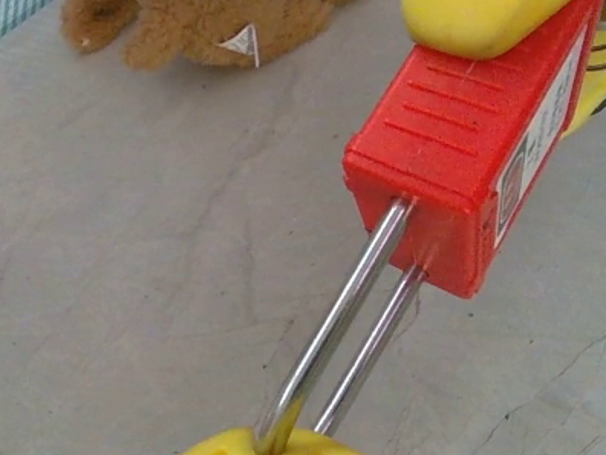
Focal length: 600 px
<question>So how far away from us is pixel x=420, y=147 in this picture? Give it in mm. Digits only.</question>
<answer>82</answer>
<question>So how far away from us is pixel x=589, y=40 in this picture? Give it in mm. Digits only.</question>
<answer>99</answer>
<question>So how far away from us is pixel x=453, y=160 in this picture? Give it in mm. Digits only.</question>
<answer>81</answer>
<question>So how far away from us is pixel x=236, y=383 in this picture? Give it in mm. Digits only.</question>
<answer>246</answer>
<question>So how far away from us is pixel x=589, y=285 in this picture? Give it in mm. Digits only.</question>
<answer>243</answer>
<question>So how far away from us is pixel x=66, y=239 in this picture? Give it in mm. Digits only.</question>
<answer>329</answer>
